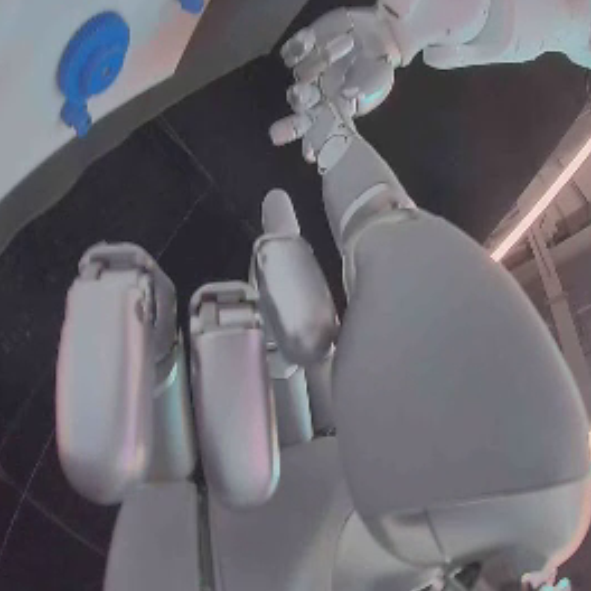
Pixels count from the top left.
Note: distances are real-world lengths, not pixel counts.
**Let me check the distance from pixel x=413, y=171 to pixel x=119, y=222. Round it.**
around 96 cm

**Camera-to-pixel x=119, y=222 range? Round it.**
around 74 cm

**Tell me how far into the scene pixel x=218, y=202 sits, measured from the camera. Round it.**
around 97 cm

